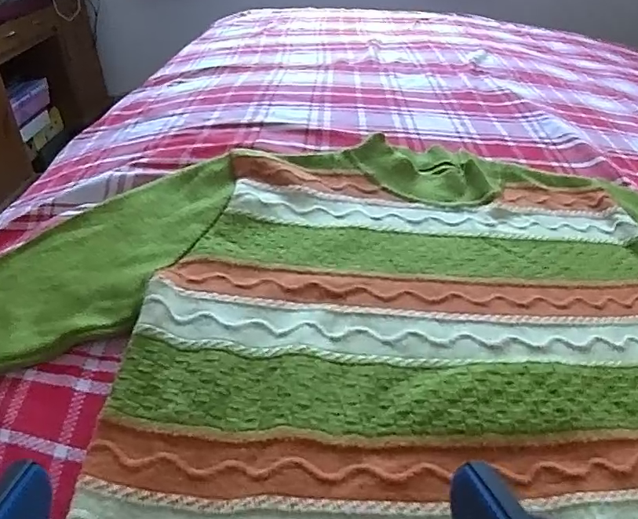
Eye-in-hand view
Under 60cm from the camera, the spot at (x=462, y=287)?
yes
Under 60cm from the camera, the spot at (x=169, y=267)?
yes
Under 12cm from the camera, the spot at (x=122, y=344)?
no
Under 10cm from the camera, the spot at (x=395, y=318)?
no
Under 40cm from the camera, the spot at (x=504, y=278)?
yes
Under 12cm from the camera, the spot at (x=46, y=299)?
no
